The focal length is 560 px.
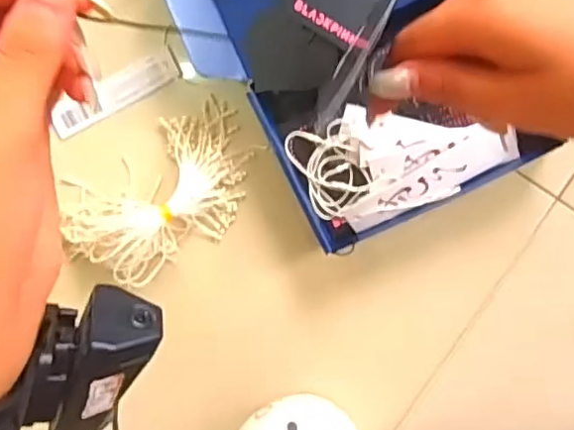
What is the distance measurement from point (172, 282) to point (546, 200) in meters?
0.32

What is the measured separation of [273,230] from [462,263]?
6.41 inches

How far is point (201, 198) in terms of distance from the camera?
471 mm

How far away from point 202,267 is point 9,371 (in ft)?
0.96

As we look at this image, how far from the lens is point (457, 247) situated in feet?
1.56

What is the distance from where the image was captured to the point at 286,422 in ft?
1.52

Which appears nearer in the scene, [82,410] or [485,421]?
[82,410]

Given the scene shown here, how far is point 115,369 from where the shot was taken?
0.785 feet

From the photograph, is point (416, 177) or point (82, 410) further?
point (416, 177)

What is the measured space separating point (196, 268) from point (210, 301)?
0.110 feet

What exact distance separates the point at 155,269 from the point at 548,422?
36.4 centimetres

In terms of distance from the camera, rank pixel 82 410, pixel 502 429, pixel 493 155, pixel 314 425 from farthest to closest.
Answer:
1. pixel 502 429
2. pixel 314 425
3. pixel 493 155
4. pixel 82 410

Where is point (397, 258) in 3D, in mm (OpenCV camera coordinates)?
(96, 34, 485)

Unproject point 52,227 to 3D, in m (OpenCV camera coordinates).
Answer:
(-0.082, 0.003, 0.208)

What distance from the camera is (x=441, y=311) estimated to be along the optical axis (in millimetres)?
487

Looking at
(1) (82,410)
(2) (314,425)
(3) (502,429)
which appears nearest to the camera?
(1) (82,410)

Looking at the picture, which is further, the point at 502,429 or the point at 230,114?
the point at 502,429

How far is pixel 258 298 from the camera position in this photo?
508 millimetres

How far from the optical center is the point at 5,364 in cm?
20.2

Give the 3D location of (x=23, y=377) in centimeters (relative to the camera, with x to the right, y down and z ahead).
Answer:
(-9.2, 5.5, 21.5)

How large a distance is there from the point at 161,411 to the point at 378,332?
0.679 ft

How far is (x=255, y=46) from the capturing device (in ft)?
1.38

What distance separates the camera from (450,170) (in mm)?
424
